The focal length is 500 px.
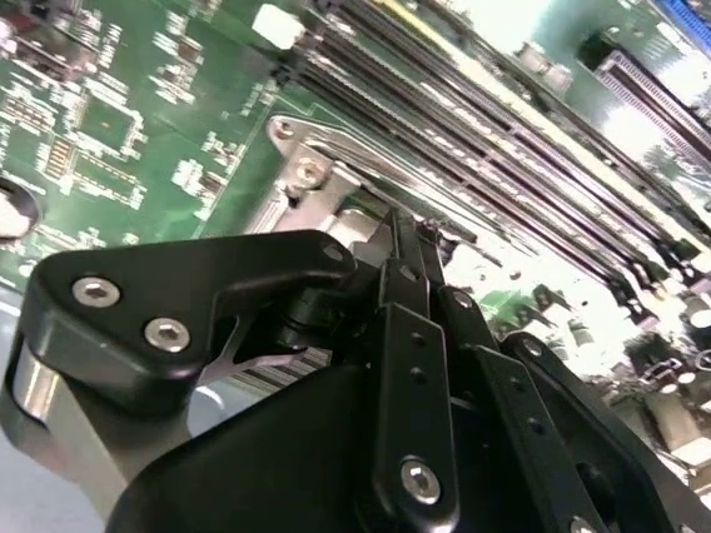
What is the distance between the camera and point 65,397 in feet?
0.232

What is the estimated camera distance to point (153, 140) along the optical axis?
0.153 meters

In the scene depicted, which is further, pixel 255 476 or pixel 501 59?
pixel 501 59

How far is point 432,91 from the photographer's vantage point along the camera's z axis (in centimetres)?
13.6

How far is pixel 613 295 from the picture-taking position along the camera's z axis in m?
0.171

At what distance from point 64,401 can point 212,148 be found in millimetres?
100

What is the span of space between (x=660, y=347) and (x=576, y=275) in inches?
2.03

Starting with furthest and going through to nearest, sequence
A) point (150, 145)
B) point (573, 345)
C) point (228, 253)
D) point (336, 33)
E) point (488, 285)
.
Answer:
point (573, 345)
point (488, 285)
point (150, 145)
point (336, 33)
point (228, 253)

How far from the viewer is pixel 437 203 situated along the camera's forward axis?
159 mm

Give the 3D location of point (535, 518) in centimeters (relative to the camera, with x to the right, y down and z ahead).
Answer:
(2.4, 3.4, 6.6)

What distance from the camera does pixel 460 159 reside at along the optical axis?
149 millimetres

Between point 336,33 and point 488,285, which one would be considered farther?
point 488,285

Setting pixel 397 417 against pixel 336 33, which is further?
pixel 336 33

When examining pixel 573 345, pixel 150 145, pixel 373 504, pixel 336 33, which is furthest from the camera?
pixel 573 345

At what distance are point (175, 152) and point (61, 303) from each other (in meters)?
0.097

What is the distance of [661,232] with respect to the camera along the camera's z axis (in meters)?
0.157

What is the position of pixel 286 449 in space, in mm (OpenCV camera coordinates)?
(-9, 25, 68)

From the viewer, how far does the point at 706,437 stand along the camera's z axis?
18.7 centimetres

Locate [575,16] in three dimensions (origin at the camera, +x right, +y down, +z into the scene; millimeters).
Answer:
(57, -65, 125)

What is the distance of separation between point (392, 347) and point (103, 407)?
46 millimetres

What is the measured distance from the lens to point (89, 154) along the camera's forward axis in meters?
0.158

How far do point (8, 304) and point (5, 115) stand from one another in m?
0.079

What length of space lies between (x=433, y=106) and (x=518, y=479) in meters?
0.102
